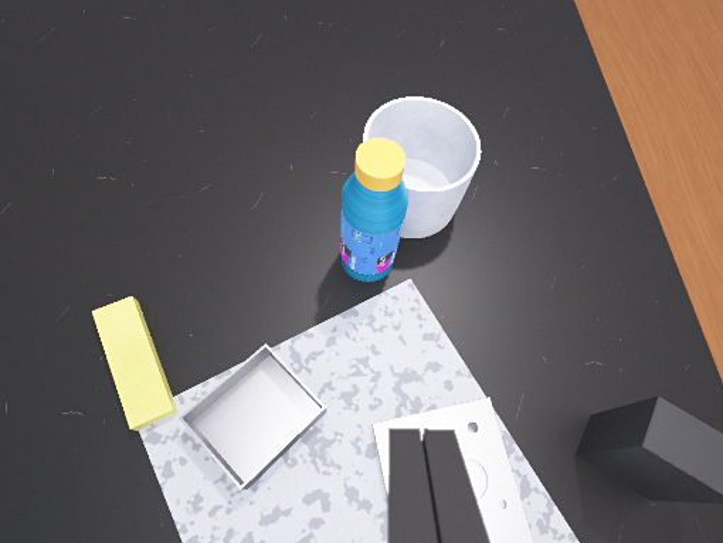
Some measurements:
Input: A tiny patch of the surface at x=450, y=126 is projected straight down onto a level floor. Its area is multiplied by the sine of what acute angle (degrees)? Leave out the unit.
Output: 1
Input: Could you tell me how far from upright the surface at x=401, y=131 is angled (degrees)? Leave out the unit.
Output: 2
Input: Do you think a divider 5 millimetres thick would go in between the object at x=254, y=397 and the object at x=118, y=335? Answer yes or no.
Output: yes
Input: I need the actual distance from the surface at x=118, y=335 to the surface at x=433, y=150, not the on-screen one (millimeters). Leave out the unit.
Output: 297
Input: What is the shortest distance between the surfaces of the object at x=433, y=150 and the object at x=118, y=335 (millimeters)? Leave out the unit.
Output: 197
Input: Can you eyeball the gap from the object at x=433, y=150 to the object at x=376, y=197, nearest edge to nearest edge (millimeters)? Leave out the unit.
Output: 6
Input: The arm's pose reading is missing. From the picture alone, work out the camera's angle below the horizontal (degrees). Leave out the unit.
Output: 64
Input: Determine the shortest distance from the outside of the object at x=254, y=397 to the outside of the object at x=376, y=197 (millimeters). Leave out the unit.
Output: 90
